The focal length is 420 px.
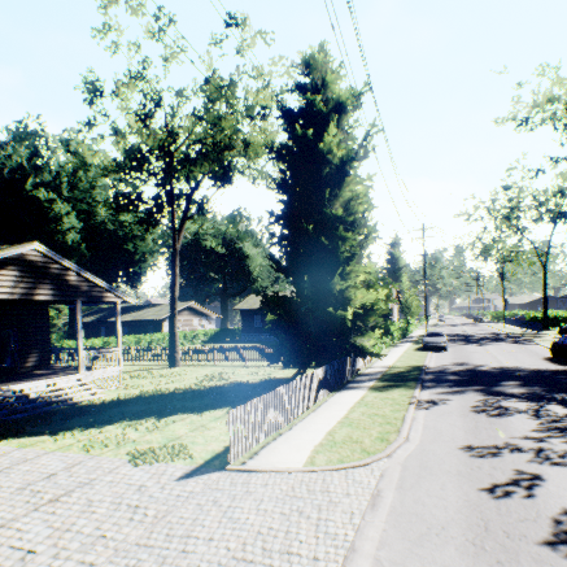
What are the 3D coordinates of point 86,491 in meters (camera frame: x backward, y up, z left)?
(-8.18, -4.26, 4.03)

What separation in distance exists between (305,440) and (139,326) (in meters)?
50.8

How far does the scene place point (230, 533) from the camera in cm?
615

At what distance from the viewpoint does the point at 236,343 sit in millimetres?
54188

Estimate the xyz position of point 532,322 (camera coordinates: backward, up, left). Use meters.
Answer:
(-55.41, -5.44, -33.75)

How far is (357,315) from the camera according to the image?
18.7 metres

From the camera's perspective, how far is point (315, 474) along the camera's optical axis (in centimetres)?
841

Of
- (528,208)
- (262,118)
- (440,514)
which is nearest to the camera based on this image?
(440,514)

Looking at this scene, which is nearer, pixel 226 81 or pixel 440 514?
pixel 440 514

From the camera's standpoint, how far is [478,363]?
81.9ft

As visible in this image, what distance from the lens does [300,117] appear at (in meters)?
20.7

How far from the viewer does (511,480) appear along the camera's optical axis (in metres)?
7.76

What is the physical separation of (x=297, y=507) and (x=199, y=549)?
6.22 ft

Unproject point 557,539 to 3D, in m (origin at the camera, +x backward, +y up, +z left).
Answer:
(-5.67, -3.74, -4.00)

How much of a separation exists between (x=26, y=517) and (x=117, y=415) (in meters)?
7.88

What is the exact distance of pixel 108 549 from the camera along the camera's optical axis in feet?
19.6

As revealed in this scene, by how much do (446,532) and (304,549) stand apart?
222 centimetres

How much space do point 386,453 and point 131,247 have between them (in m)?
44.3

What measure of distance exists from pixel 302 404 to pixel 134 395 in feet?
29.8

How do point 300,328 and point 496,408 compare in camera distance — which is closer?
point 496,408

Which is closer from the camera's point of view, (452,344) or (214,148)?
(214,148)

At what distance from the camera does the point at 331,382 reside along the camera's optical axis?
693 inches

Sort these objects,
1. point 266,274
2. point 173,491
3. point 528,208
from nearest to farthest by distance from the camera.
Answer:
point 173,491, point 528,208, point 266,274
